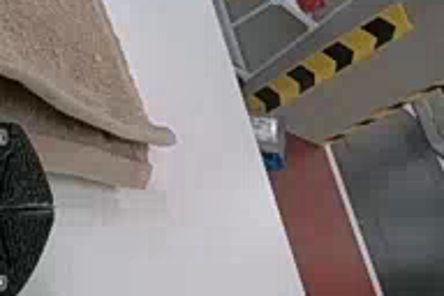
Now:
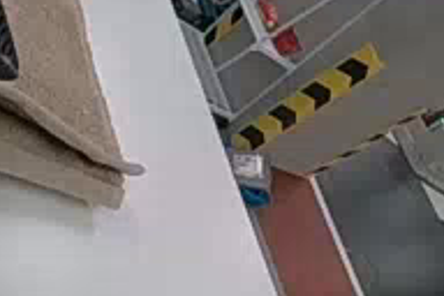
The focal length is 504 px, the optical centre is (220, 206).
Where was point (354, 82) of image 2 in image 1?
[379, 43]
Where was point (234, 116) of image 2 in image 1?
[250, 76]
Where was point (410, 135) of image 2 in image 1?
[429, 108]
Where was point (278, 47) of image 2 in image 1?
[300, 2]
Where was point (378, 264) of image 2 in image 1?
[389, 238]
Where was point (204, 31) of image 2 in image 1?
out of view
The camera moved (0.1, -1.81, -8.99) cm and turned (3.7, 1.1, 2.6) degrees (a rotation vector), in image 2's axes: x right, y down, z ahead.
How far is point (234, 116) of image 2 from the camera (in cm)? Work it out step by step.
In image 1: (250, 76)
Lens distortion: small
Without the rotation = (250, 76) rotated by (-3.7, -1.1, -2.6) degrees = (235, 109)
Parallax in y = 109 - 116 = -7 px, too small to triangulate
Depth ≈ 249.2 cm
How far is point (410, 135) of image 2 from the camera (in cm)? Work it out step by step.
In image 1: (429, 108)
Lens distortion: small
Without the rotation = (429, 108) rotated by (-3.7, -1.1, -2.6) degrees = (412, 133)
Parallax in x = 412 - 410 = 2 px, too small to triangulate
Depth ≈ 658.5 cm
